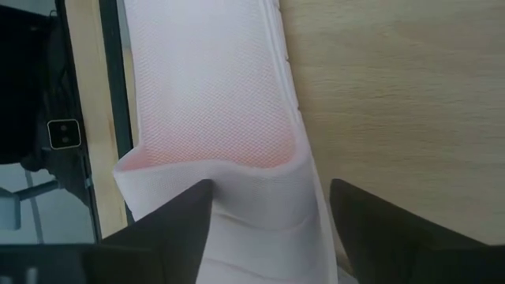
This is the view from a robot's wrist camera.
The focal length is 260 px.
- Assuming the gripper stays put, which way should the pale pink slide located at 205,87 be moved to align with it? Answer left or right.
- Right
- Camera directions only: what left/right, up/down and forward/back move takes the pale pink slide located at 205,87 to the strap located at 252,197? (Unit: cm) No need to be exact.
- Right 2 centimeters, down 5 centimeters, back 2 centimeters
